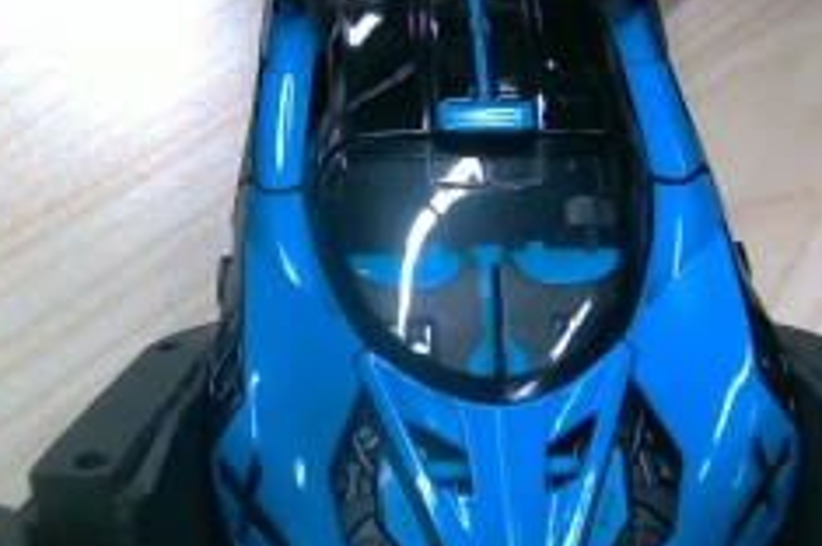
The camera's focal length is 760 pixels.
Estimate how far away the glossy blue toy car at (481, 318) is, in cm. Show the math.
Physical size ≈ 5.9 cm
Opposite edges: (222, 318), (767, 318)
Size in the image = 767 − 222 = 545 px
Distance from the camera = focal length × physical size ÷ size in the image = 760 × 5.9 ÷ 545 = 8.2 cm
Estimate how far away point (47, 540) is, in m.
0.06
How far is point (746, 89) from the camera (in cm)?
14.6
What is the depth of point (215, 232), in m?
0.13
